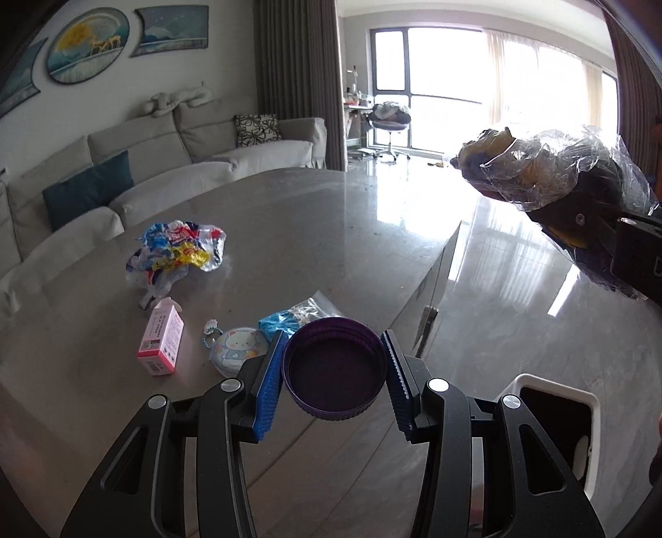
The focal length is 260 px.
1. how far the purple lid seen at (335, 368) from the table seen at (331, 231)
About 31.1 centimetres.
2. I need to know if the purple lid seen at (335, 368) is closer than 5.4 centimetres to the camera. Return a boolean.
false
3. Tell me which of point (123, 291) and point (418, 213) sits nearer to the lens.
It's point (123, 291).
4. How far from the camera would you say the table seen at (331, 231) is?
Approximately 39.7 centimetres.
